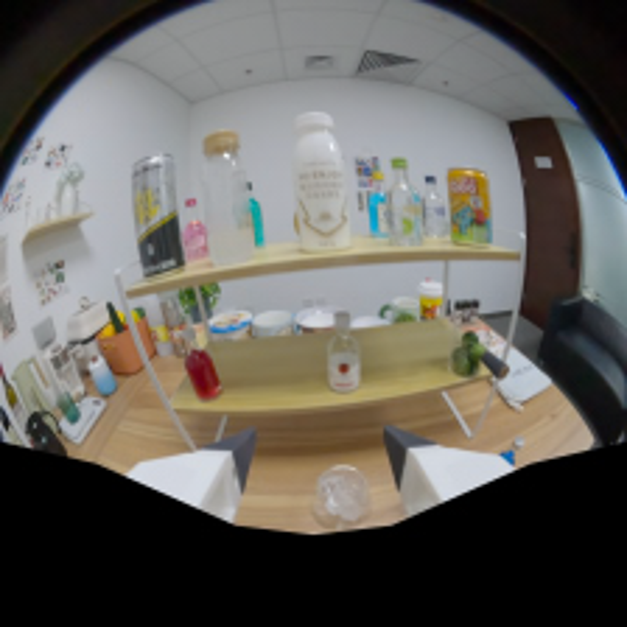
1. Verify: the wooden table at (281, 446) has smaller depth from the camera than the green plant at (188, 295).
yes
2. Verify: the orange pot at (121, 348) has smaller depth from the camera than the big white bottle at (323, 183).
no
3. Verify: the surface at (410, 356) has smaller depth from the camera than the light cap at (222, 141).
no
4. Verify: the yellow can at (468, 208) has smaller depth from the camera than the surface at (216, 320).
yes
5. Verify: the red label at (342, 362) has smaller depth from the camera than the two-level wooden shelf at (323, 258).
no
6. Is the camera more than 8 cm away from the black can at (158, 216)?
yes
